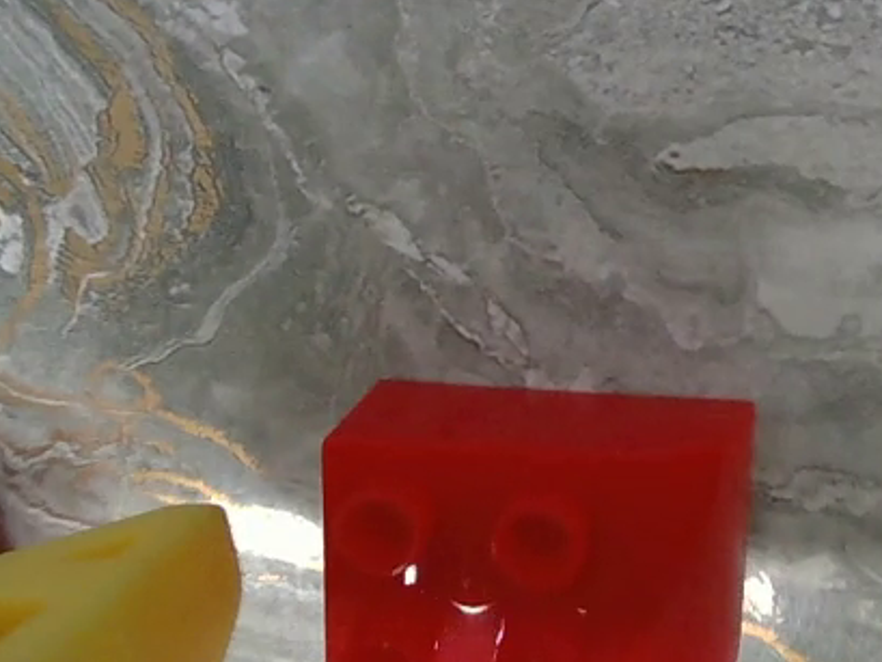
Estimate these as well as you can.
### Straight-line distance, gripper fingertips to the red cube at (538, 546)?
0.7 centimeters.

